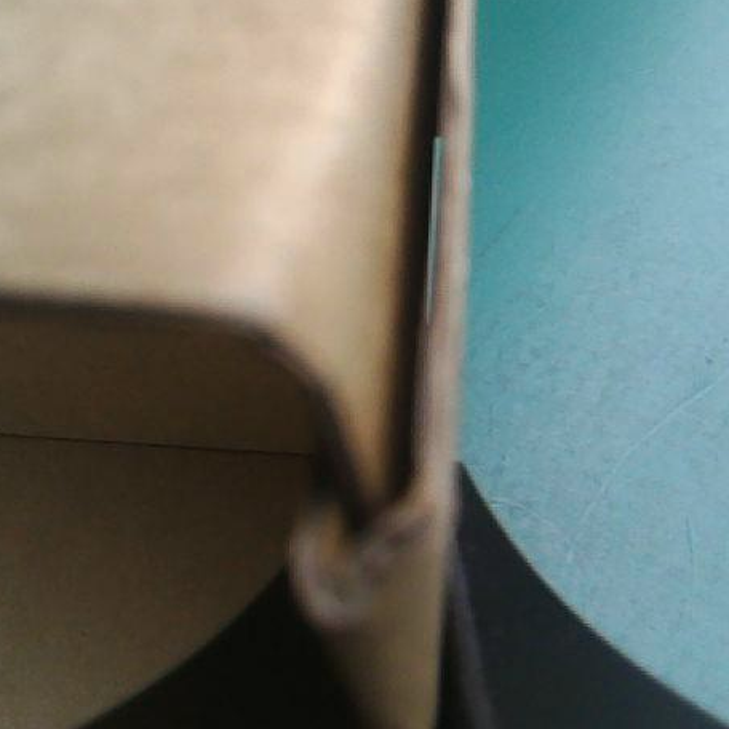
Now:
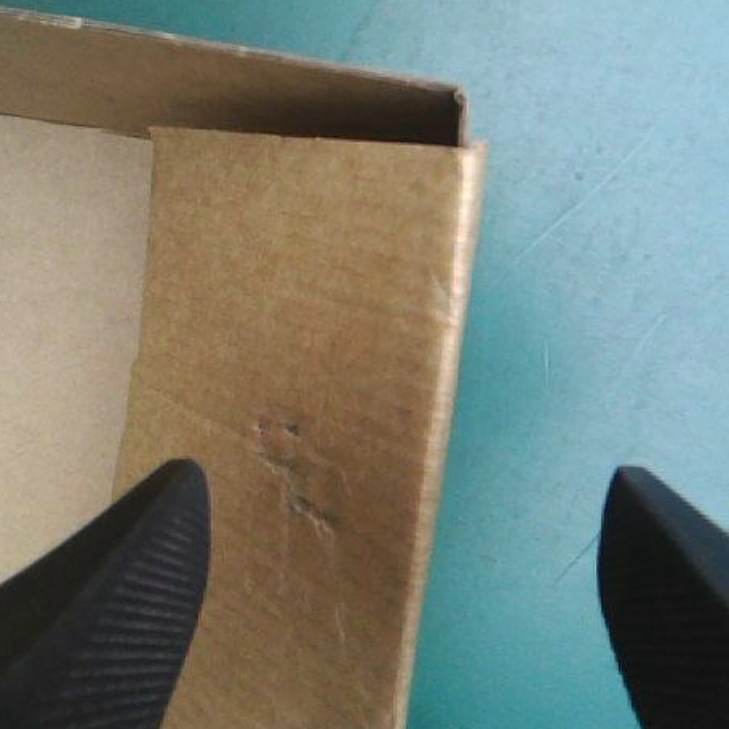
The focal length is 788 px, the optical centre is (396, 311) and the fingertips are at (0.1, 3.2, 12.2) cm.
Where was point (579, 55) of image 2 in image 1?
[698, 265]
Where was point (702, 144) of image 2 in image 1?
out of view
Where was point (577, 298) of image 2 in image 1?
[720, 475]
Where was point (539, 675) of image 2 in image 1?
out of view
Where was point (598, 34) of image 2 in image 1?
[714, 252]
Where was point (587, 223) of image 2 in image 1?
[722, 402]
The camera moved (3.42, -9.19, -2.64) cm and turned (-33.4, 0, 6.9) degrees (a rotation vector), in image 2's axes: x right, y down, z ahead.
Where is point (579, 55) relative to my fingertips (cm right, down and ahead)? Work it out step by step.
Match in image 1: (698, 265)
Lens distortion: small
Corrected for the turn = (698, 265) rotated by (33.4, 0, -6.9) degrees = (735, -328)
Parallax in y = -328 - 55 = -383 px
Pixels from centre = -328 - 311 = -639 px
Depth = (focal length * move down - pixels from centre * move ahead) / parallax = (788 * (-9.19) - (-639) * (-2.64)) / (-383) = (-7241.72 - 1686.96) / (-383) = -8928.68 / (-383) = 23.3 cm
Right of the camera = (x - centre x) * depth / focal length = (579 - 396) * 23.3 / 788 = 5.4 cm
Down from the camera = (y - centre y) * depth / focal length = (55 - 311) * 23.3 / 788 = -7.6 cm
Offset = (right, down, depth) - fingertips = (5.4, -7.6, 23.3) - (0.1, 3.2, 12.2) = (5.3, -10.8, 11.1) cm
Between the fingers? no
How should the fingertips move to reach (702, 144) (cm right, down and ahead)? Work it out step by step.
Match in image 1: out of view, so can't triangulate
Depth by eye ≈ 23.1 cm
Right of the camera = (x - centre x) * depth / focal length = (702 - 396) * 23.1 / 788 = 9.0 cm
Down from the camera = (y - centre y) * depth / focal length = (144 - 311) * 23.1 / 788 = -4.9 cm
Offset = (right, down, depth) - fingertips = (9.0, -4.9, 23.1) - (0.1, 3.2, 12.2) = (8.9, -8.1, 10.9) cm
Between the fingers? no
